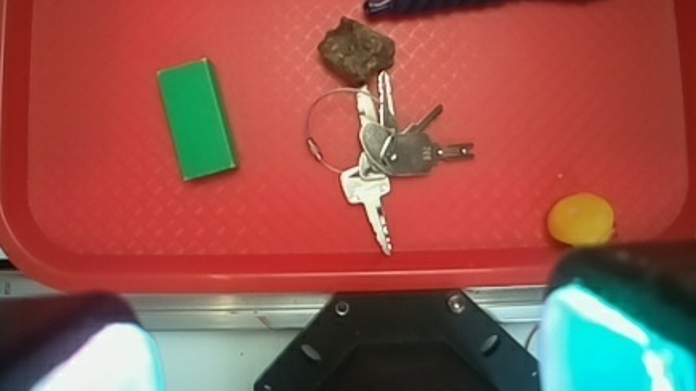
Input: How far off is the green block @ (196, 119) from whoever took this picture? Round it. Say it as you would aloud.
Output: Thirty centimetres
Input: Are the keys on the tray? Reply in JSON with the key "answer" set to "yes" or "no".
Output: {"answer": "yes"}
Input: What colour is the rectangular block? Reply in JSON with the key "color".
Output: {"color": "green"}
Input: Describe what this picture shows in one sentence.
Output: A red tray holds a green block, a brown rock, a bunch of keys on a wire ring, a rounded yellow object and part of a dark item at the top edge, with the gripper's fingers showing at the bottom.
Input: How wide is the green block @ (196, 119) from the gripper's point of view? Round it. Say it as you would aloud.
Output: Three centimetres
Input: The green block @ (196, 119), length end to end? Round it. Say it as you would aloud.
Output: Seven centimetres
